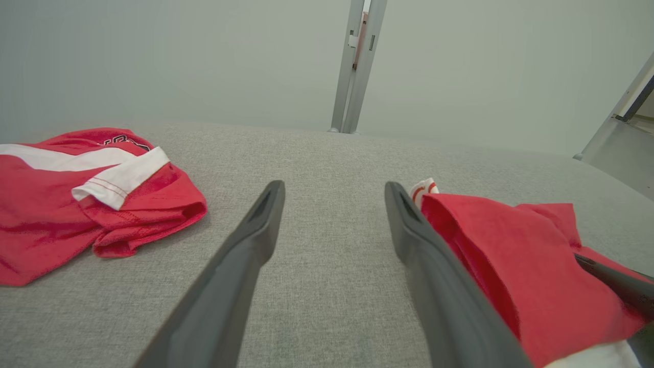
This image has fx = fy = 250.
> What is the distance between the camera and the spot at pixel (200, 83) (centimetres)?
64
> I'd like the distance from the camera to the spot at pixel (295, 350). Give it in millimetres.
153
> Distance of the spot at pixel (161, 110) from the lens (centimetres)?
66
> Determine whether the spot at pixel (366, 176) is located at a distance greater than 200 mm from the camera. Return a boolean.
True
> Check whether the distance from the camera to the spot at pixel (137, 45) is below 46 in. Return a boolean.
True
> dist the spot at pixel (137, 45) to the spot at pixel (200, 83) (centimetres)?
16
